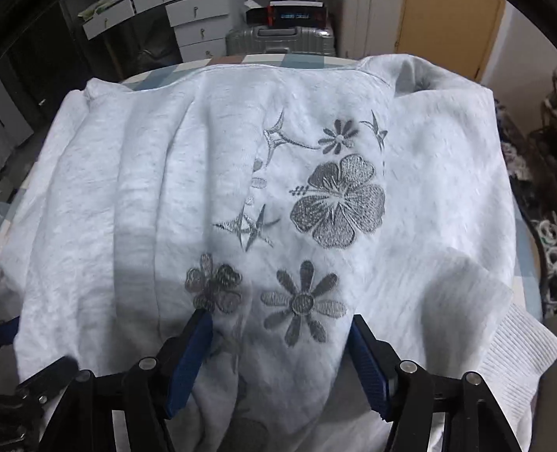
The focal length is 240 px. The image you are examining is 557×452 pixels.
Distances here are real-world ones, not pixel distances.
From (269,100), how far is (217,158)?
2.27 inches

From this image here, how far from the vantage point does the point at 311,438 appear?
0.09 m

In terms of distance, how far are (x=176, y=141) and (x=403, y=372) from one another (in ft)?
0.61

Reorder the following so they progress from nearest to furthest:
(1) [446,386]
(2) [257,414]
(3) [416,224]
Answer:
(1) [446,386]
(2) [257,414]
(3) [416,224]

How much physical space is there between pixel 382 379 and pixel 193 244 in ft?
0.40

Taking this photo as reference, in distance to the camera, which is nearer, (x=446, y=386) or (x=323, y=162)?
(x=446, y=386)

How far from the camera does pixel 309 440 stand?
0.09 m

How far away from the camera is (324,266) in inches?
4.53

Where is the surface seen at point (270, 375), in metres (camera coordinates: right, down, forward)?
(-0.004, 0.075, 0.104)

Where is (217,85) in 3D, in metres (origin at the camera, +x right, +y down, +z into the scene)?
(-0.048, -0.112, 0.164)

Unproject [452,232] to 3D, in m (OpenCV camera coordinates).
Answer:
(0.114, 0.001, 0.129)

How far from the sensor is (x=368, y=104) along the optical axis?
0.15 meters

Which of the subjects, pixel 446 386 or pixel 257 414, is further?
pixel 257 414

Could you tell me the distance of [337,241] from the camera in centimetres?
11.9

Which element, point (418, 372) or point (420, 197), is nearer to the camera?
point (418, 372)

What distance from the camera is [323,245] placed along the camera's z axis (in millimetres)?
119

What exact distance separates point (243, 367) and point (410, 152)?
0.586 ft

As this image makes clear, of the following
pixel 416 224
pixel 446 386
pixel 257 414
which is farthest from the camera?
pixel 416 224

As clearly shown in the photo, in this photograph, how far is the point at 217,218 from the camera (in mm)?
133

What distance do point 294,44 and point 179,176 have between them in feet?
3.13

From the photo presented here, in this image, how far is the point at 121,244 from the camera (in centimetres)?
13.6

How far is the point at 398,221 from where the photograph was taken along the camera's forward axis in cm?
13.8

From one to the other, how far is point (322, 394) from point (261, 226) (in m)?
0.09
